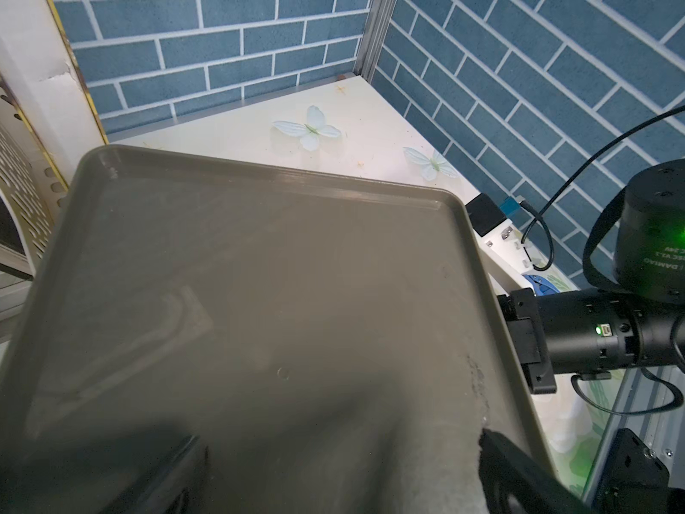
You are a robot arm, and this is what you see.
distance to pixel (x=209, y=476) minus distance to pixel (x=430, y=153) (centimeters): -47.3
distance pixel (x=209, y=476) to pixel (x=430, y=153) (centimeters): 57.7
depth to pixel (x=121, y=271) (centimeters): 11.6
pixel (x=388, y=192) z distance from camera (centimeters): 17.5
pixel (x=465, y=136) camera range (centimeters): 59.2
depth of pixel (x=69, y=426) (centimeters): 8.8
